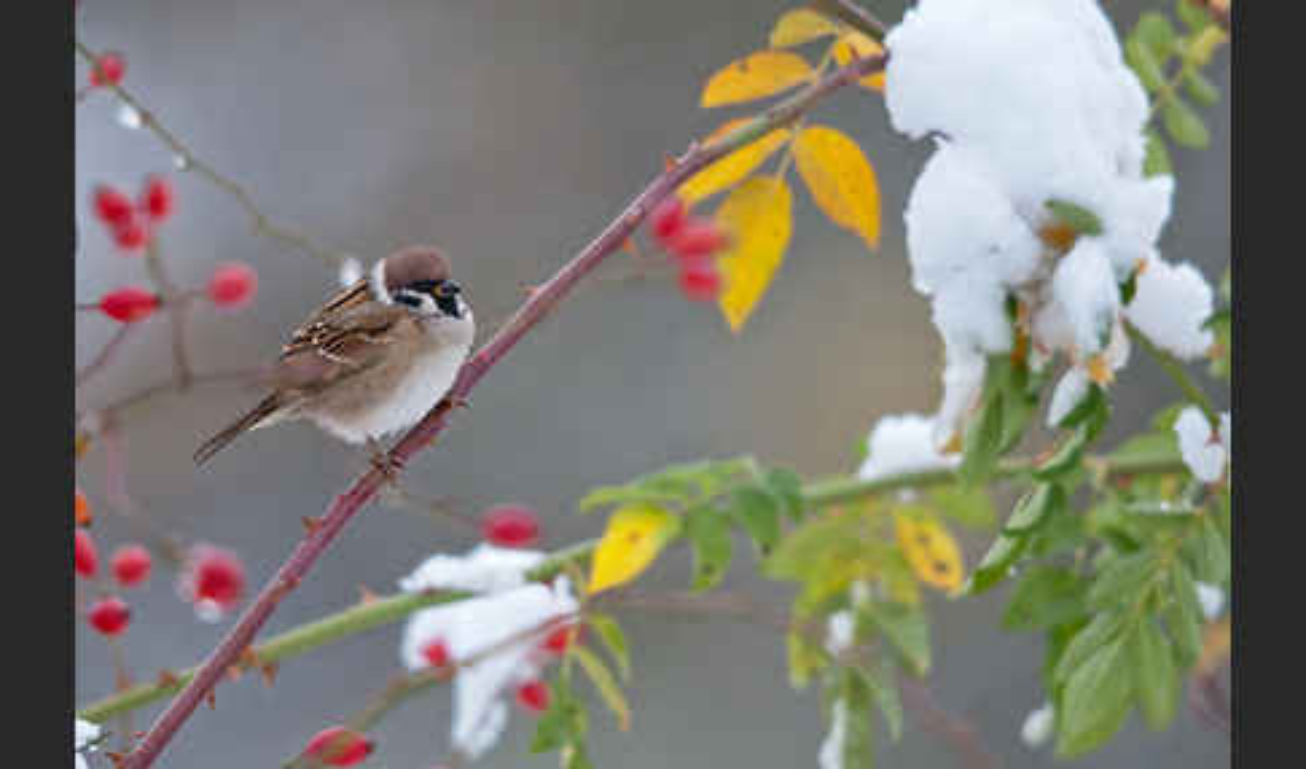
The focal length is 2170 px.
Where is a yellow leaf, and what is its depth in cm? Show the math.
Pixel: (753, 243)
Opposite edges: (732, 329), (767, 178)
Size in the image = sqrt((767 - 732)**2 + (329 - 178)**2) = 155 px
Actual size ~ 5.4 cm
Depth = focal length * actual size / size in the image = 2170 * 5.4 / 155 = 75.6 cm
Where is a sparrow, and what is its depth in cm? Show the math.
Pixel: (369, 356)
Opposite edges: (197, 463), (460, 289)
Size in the image = sqrt((460 - 197)**2 + (463 - 289)**2) = 315 px
Actual size ~ 13.7 cm
Depth = focal length * actual size / size in the image = 2170 * 13.7 / 315 = 94.4 cm
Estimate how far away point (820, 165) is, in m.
0.76
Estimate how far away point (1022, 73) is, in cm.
67.6
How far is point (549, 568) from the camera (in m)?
0.83
